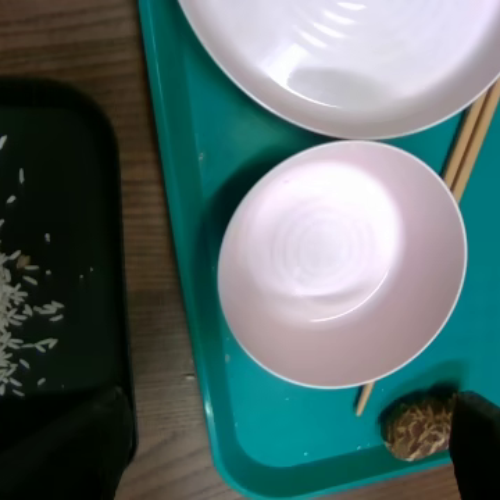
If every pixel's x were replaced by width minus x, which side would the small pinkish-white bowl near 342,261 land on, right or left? Left.
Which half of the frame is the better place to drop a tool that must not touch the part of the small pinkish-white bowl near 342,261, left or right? Left.
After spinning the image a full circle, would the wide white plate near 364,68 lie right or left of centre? Right.
